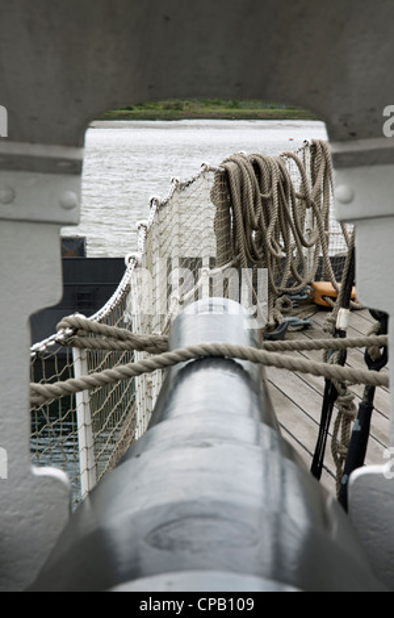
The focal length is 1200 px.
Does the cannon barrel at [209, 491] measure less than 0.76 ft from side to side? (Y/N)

N.

